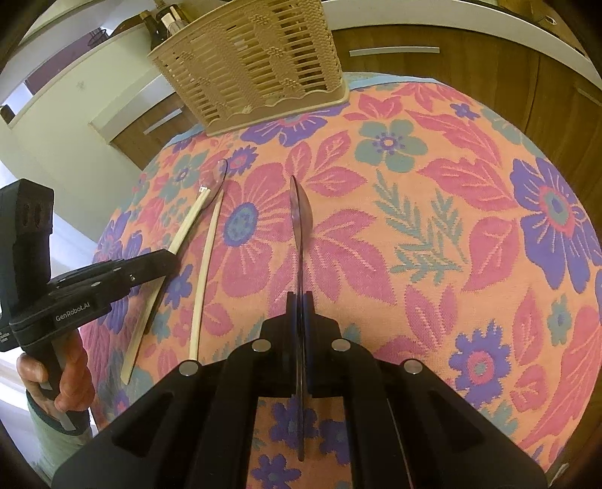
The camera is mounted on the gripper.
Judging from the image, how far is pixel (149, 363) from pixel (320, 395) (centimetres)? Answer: about 16.2 cm
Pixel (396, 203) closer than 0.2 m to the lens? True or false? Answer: true
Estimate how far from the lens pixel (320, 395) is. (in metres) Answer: about 0.067 m
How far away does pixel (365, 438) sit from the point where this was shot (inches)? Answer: about 1.6 in
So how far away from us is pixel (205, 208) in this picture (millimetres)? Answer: about 196 mm
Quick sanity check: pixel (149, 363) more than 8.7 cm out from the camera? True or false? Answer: true
